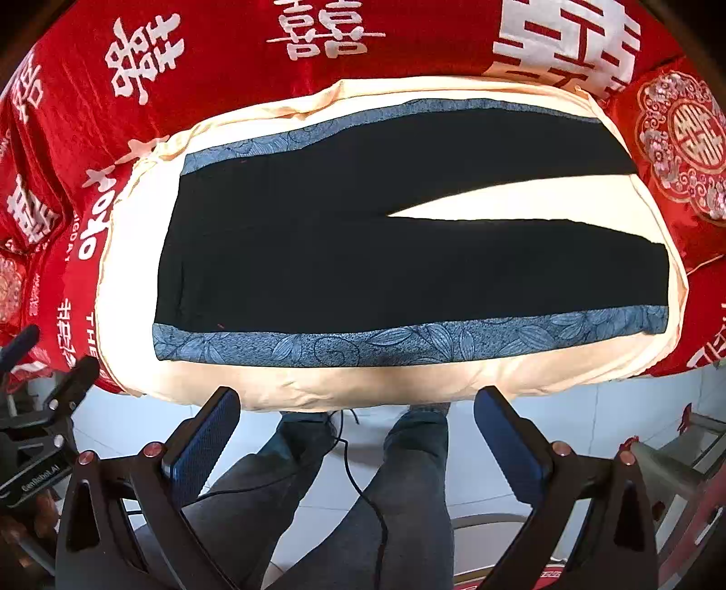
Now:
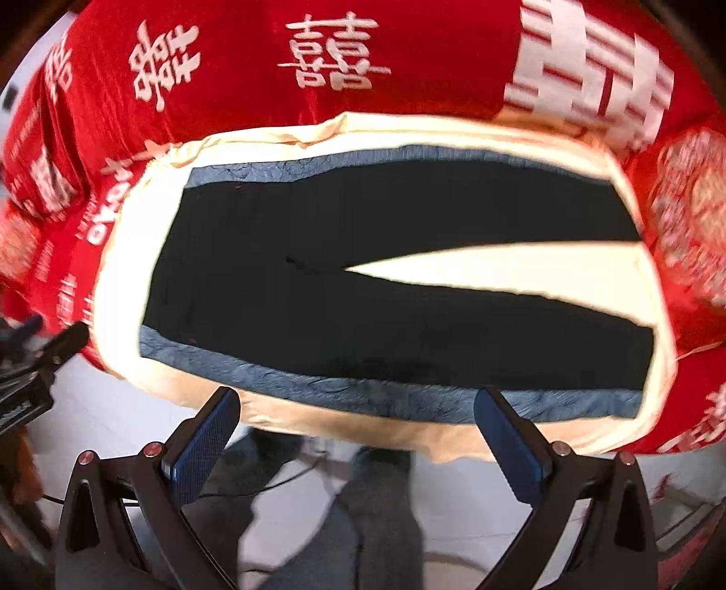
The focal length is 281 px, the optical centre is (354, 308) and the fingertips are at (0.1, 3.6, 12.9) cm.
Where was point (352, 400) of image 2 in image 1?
[415, 349]
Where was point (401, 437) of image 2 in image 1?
[462, 384]
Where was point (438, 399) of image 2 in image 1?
[499, 331]
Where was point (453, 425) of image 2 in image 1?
[516, 357]
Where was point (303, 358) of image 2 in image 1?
[346, 319]
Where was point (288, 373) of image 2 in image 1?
[341, 334]
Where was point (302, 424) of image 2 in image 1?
[359, 392]
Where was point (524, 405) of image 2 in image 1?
[574, 325]
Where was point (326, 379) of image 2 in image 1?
[385, 331]
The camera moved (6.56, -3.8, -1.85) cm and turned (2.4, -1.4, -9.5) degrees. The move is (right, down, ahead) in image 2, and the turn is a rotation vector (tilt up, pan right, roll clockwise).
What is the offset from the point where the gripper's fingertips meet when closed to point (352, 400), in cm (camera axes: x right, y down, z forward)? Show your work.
Match in image 1: (415, 349)
Lens distortion: small
Without the rotation = (415, 349) rotated by (-2.4, 1.4, 9.5) degrees = (414, 372)
Disparity in x = 414 - 352 = 62 px
Pixels from centre = 414 - 354 = 60 px
Depth = (focal length * move right - pixels from centre * move ahead) / disparity = (281 * 6.56 - 60 * (-1.85)) / 62 = (1843.36 - (-111)) / 62 = 1954.36 / 62 = 31.5 cm
Right of the camera ≈ -0.2 cm
Down from the camera ≈ 10.8 cm
From the fingertips = (right, down, depth) - fingertips = (-0.2, 10.8, 31.5) - (0.1, 3.6, 12.9) = (-0.3, 7.2, 18.6) cm
Between the fingers? no
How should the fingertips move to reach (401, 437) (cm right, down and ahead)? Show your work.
Match in image 1: (462, 384)
Lens distortion: too large to triangulate
Depth ≈ 31.7 cm
Right of the camera ≈ 5.8 cm
Down from the camera ≈ 16.0 cm
From the fingertips = (right, down, depth) - fingertips = (5.8, 16.0, 31.7) - (0.1, 3.6, 12.9) = (5.7, 12.4, 18.8) cm
Between the fingers? no
